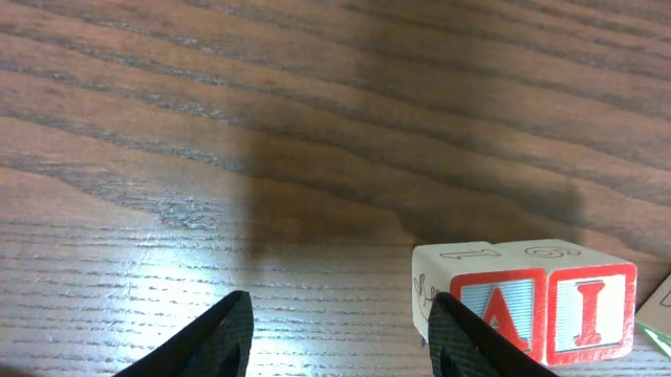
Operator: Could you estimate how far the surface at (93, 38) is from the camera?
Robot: 10.1 centimetres
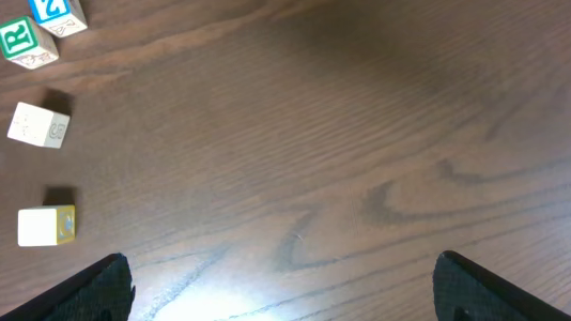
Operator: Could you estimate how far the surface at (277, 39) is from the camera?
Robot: 32.3 centimetres
